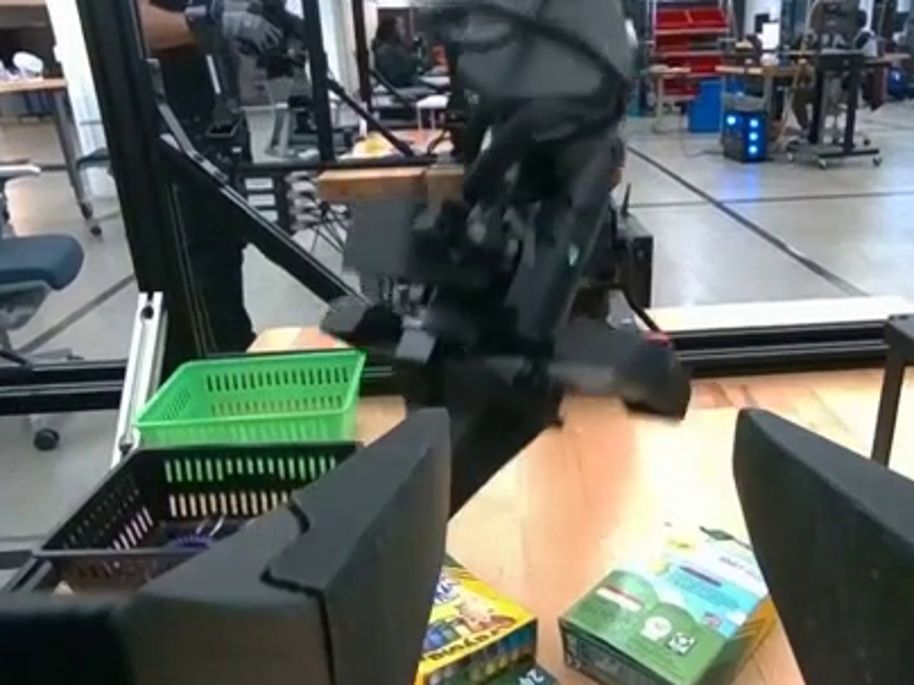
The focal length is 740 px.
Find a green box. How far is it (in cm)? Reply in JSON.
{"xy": [661, 616], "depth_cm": 35.9}
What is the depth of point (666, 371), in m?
0.28
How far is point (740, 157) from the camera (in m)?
5.68
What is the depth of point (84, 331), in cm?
298.1
